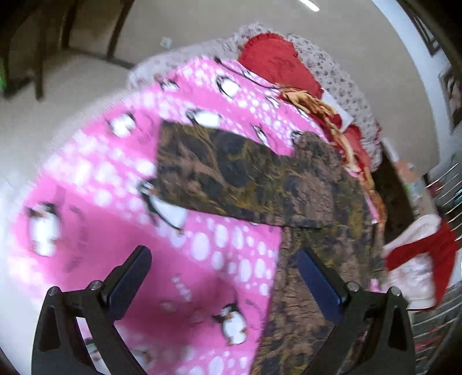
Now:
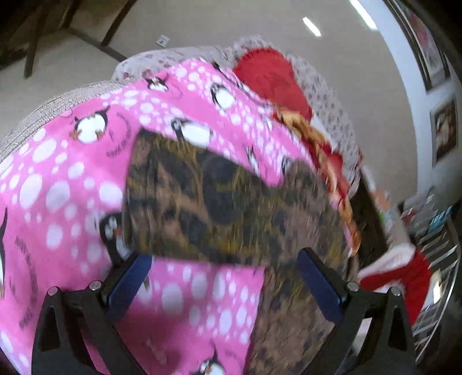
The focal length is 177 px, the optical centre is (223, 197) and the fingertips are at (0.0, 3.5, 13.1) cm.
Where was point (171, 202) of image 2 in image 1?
[191, 169]
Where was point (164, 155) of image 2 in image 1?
[183, 137]
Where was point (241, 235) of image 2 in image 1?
[254, 196]
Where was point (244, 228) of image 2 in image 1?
[256, 191]
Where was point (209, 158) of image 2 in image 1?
[220, 135]
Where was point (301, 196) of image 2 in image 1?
[312, 165]
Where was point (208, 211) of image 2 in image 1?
[222, 175]
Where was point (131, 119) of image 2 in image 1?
[153, 115]
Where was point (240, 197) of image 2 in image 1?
[250, 165]
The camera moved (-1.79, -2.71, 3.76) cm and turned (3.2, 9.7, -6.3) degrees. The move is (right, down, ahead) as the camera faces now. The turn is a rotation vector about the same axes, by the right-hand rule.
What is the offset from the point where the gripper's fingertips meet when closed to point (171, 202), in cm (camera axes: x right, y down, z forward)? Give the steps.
In image 1: (191, 169)
Lens distortion: small
With the camera's turn undone = (191, 169) rotated by (-3.2, -9.7, 6.3) degrees = (162, 173)
Shift in y = 173 - 202 = -29 px
Pixels from centre = 173 - 197 = -24 px
Depth = (focal length * move down - pixels from centre * move ahead) / shift = (177 * (-2.71) - (-24) * 3.76) / (-29) = (-479.67 - (-90.24)) / (-29) = -389.43 / (-29) = 13.4 cm
Right of the camera: about -4.1 cm
Down from the camera: about 0.4 cm
Offset = (right, down, depth) - fingertips = (-4.1, 0.4, 13.4) - (0.0, 3.5, 13.1) = (-4.1, -3.1, 0.3) cm
Would the fingertips close on that exact spot? no
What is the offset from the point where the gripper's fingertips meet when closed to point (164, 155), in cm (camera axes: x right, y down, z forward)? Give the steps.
In image 1: (183, 137)
Lens distortion: too large to triangulate
Estimated depth: about 13.8 cm
Right of the camera: about -4.9 cm
Down from the camera: about -3.4 cm
Offset = (right, down, depth) - fingertips = (-4.9, -3.4, 13.8) - (0.0, 3.5, 13.1) = (-4.9, -6.9, 0.7) cm
Would the fingertips close on that exact spot? no
